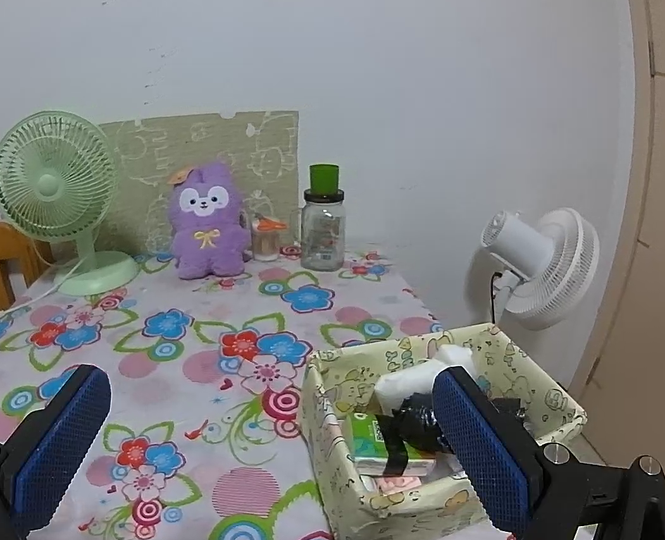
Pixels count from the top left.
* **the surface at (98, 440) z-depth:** 31.1 cm
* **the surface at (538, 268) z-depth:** 77.3 cm
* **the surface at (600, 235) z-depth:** 104.3 cm
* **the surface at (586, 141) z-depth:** 90.4 cm
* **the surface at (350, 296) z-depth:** 62.6 cm
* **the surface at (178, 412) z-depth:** 36.7 cm
